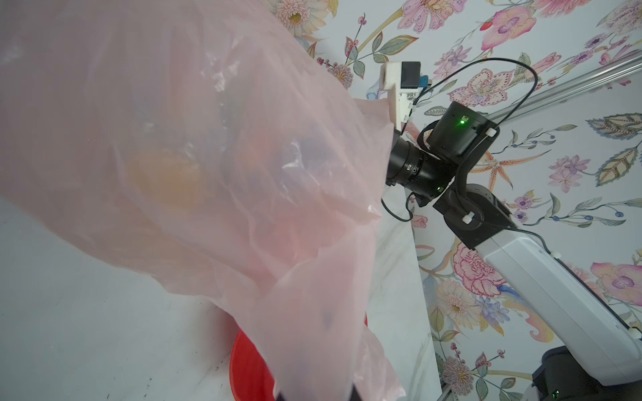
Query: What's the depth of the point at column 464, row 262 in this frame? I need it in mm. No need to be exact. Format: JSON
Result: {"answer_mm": 731}
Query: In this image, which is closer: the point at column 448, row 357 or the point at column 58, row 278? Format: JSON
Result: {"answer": "point at column 58, row 278"}
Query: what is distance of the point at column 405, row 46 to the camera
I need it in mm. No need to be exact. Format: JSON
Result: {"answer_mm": 522}
